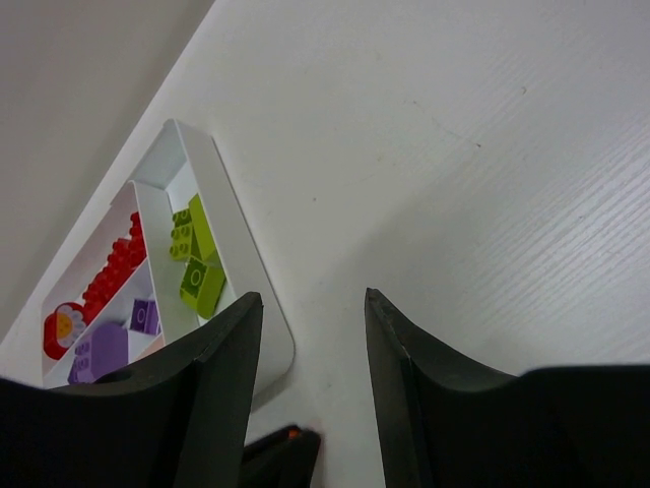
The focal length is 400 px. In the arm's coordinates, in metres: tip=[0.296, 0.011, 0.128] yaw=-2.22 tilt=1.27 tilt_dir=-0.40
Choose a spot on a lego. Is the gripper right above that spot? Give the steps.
Lego: at (201, 285)
Going straight down, the gripper lands at: (438, 324)
Error right in the image ≈ -0.193 m
Error up in the image ≈ 0.046 m
Image right, in the arm's axes = (cos(yaw), sin(yaw)) = (cos(-2.22), sin(-2.22)) = (-0.605, -0.797)
Image up, in the arm's axes = (-sin(yaw), cos(yaw)) = (0.797, -0.605)
Move = error right × image right + error up × image up = -0.193 × (-0.605, -0.797) + 0.046 × (0.797, -0.605) = (0.153, 0.126) m
New position = tip + move = (0.296, 0.011) + (0.153, 0.126) = (0.449, 0.137) m
Distance to move = √(0.153² + 0.126²) = 0.198 m
Lined up (within 0.02 m)? 0.198 ≥ 0.02, so no
